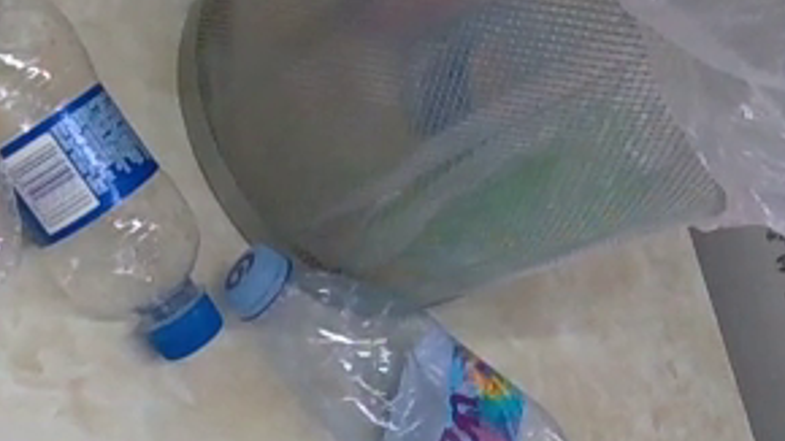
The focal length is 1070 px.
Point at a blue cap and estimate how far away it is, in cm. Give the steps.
Location: (261, 282)
Edge pixels: (230, 306), (282, 254)
Span in the image = √((282 - 230)² + (306 - 254)²) = 74 px
True span ≈ 3.1 cm
Depth = focal length · true span / span in the image = 1070 · 3.1 / 74 = 44.8 cm
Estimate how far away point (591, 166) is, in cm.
40.1
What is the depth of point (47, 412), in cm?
41.3
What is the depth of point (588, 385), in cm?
64.8
